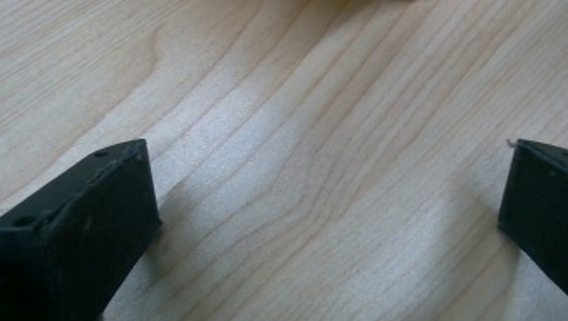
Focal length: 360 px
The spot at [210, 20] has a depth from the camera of 123 millimeters.
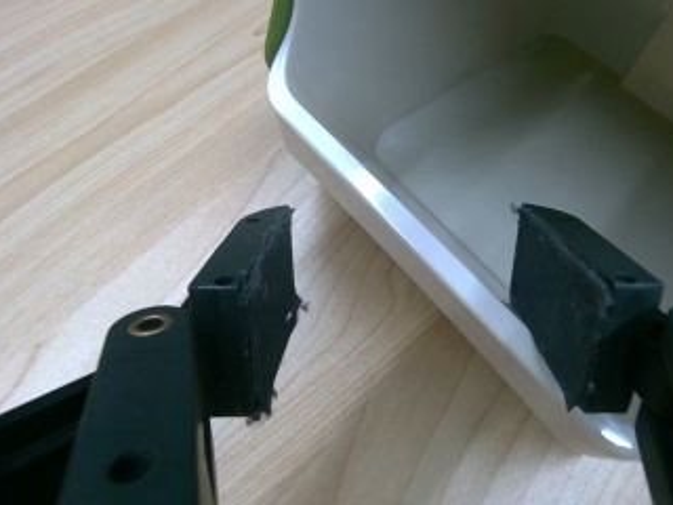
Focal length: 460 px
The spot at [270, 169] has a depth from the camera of 192 millimeters.
